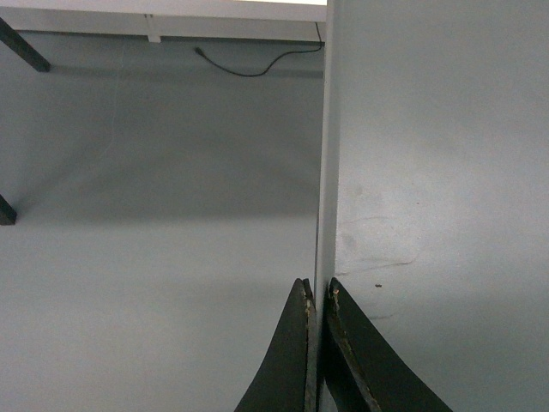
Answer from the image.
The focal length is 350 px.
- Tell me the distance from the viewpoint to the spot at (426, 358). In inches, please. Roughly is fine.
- About 4 inches.
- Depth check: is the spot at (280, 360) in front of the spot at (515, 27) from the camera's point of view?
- Yes.
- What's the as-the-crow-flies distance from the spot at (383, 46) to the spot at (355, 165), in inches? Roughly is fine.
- About 2 inches.
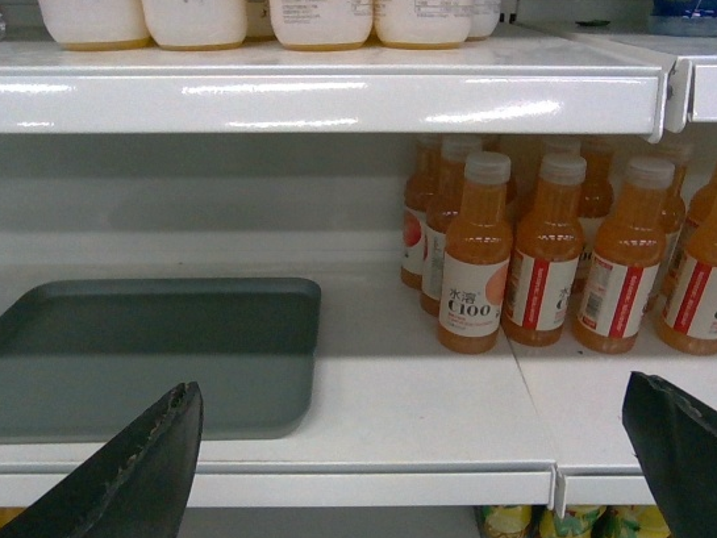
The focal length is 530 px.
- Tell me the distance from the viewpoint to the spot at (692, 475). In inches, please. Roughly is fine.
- About 3 inches.
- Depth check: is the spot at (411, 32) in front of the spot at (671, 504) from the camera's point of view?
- No.
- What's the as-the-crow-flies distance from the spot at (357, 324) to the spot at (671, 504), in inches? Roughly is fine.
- About 20 inches.
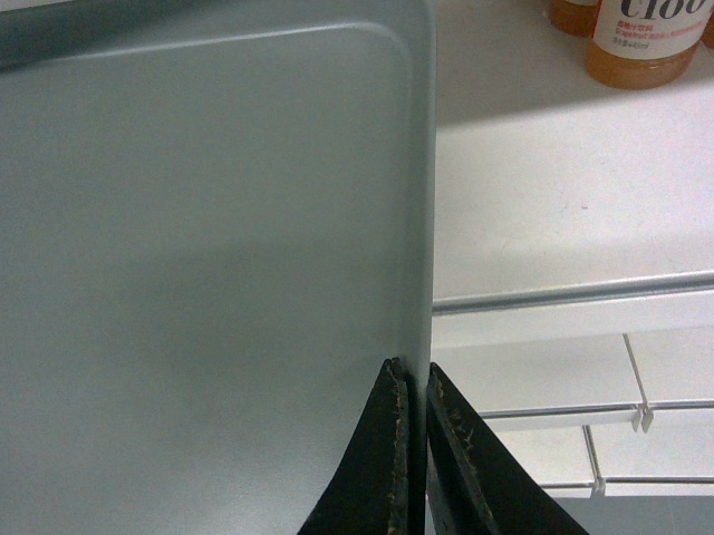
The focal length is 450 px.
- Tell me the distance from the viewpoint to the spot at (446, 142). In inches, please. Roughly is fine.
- About 12 inches.
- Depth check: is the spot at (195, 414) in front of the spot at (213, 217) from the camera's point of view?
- Yes.
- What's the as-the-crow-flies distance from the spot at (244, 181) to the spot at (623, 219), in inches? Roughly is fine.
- About 8 inches.
